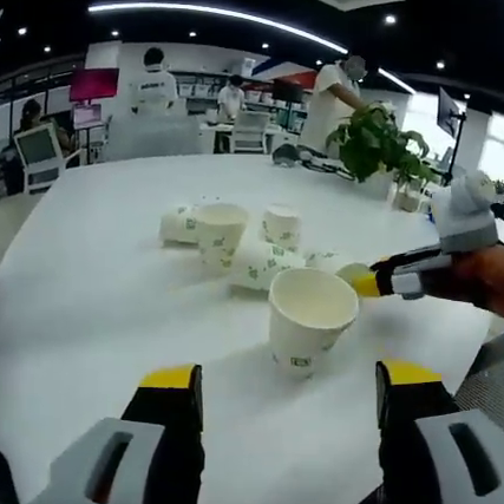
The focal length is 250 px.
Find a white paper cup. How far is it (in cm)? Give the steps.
Location: (313, 303)
Edges: (272, 352), (332, 275)
Size in the image = √((332 - 272)² + (352 - 275)²) = 98 px
Physical size ≈ 8.8 cm
Distance from the camera = focal length · physical size / size in the image = 250 · 8.8 / 98 = 22.4 cm
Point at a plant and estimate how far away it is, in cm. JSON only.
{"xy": [371, 141], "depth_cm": 72.5}
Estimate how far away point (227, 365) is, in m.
0.220
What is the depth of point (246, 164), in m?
0.989
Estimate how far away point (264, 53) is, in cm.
451.2
